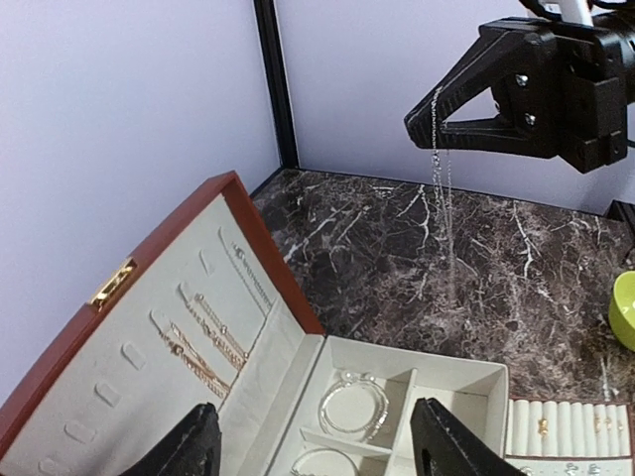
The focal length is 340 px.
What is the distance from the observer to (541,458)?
199 millimetres

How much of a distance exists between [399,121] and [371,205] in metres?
0.20

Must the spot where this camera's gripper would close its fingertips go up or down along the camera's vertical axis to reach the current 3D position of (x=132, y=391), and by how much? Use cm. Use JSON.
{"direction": "down", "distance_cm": 2.8}

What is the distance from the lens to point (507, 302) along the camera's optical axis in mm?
366

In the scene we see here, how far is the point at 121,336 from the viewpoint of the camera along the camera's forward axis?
6.09 inches

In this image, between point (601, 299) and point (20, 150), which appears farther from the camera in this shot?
point (601, 299)

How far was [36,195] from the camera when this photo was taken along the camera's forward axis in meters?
0.30

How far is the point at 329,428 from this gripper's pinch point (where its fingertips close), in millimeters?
229

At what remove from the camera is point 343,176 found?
0.67m

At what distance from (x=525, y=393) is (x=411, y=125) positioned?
0.961ft

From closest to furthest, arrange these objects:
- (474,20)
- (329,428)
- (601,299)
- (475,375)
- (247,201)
(247,201), (475,375), (329,428), (601,299), (474,20)

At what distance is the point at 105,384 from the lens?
141 mm

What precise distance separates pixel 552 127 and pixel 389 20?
1.672 ft

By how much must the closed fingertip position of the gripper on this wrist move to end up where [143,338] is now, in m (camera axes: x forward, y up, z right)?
(0.074, 0.000, -0.093)

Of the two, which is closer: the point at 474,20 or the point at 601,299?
the point at 601,299

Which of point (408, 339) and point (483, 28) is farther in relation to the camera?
point (408, 339)

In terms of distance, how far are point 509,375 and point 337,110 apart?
581 millimetres

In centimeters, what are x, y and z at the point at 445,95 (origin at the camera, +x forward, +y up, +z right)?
(14.6, 6.9, 6.6)

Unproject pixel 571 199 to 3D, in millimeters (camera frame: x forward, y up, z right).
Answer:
(542, 79, 530)

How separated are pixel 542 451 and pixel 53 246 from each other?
1.802 ft

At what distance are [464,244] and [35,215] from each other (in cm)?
56.5

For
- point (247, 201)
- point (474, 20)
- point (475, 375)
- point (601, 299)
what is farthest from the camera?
point (474, 20)

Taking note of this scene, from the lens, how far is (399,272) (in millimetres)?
438

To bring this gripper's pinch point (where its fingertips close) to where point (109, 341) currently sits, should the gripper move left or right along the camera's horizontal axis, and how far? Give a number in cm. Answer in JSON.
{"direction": "left", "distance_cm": 10.4}

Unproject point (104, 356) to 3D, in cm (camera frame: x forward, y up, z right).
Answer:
(14.4, -5.9, -10.3)

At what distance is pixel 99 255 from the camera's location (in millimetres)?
394

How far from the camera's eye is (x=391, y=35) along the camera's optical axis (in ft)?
1.74
